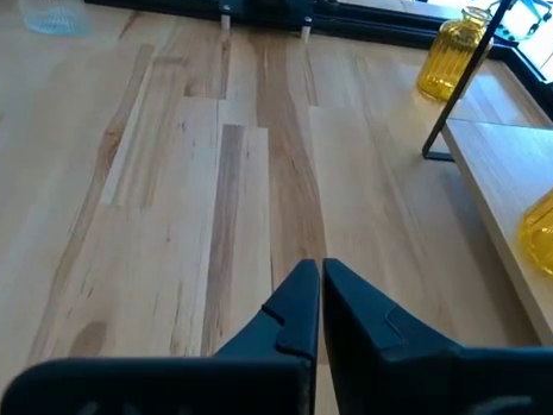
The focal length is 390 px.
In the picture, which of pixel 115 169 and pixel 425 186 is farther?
pixel 425 186

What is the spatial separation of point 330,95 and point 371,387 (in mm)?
413

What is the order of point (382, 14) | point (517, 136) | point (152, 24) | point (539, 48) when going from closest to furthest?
point (517, 136)
point (152, 24)
point (382, 14)
point (539, 48)

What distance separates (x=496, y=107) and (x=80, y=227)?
48.7 cm

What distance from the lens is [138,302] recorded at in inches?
9.78

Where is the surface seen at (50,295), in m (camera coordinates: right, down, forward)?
(-0.142, 0.055, 0.243)

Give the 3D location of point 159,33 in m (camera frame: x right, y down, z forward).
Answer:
(-0.142, -0.213, 0.474)

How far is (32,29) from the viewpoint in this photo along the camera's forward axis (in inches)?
17.24

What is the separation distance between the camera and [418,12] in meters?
0.608

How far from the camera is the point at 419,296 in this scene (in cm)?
28.2

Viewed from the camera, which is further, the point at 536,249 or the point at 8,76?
the point at 8,76

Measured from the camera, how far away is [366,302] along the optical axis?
7.6 cm

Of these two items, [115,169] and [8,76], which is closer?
[115,169]

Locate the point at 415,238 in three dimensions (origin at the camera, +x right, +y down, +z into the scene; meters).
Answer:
(0.116, 0.026, 0.319)

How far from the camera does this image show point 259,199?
32.2 cm

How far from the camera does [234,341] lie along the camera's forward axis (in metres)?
0.062

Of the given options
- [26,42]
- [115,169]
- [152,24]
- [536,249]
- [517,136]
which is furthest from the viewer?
[152,24]

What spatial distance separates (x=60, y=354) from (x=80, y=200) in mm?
118

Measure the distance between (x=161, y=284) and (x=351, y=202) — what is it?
0.171 meters

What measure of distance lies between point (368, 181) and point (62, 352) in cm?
27.0

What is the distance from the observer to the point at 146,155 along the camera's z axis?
336mm

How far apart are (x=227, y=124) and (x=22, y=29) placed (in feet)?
0.891

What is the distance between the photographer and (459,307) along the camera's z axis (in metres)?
0.280
